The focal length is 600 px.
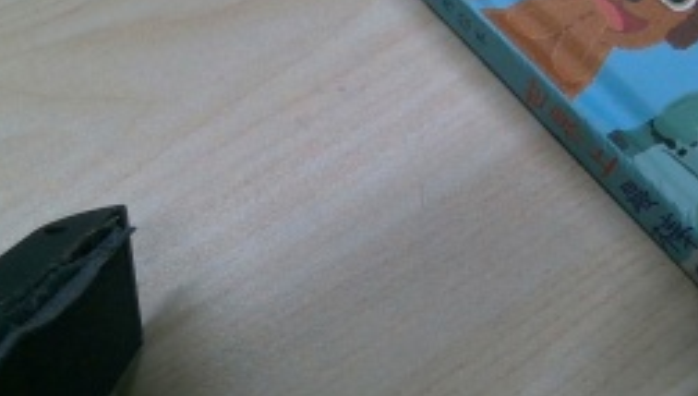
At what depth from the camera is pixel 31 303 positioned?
0.066 metres

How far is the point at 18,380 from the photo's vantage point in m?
0.062

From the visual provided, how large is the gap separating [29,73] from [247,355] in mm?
77

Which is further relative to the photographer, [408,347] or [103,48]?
[103,48]

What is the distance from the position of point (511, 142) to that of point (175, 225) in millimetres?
64

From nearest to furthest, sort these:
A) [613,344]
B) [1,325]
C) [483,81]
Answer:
1. [1,325]
2. [613,344]
3. [483,81]

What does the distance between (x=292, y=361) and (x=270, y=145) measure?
4.1cm

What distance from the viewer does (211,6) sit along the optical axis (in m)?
0.132

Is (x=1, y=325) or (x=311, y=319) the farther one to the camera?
(x=311, y=319)

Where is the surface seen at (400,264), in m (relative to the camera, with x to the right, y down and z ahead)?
(0.009, 0.012, 0.105)

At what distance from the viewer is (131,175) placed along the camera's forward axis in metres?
0.115

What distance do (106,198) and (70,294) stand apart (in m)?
0.045

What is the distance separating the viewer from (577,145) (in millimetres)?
110

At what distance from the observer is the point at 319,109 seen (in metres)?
0.119

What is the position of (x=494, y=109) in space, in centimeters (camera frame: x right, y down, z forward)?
(2.9, -1.7, 11.8)

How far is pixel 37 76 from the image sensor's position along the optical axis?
0.413ft

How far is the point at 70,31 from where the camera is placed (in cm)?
13.1

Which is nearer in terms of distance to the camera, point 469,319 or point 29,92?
point 469,319

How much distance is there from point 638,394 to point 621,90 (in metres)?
0.056

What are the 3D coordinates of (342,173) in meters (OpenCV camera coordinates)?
(-0.001, -0.005, 0.113)

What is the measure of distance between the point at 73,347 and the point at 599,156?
90 millimetres

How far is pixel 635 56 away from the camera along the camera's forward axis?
4.56 inches

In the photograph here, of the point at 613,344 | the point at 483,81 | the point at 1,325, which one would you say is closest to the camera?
the point at 1,325
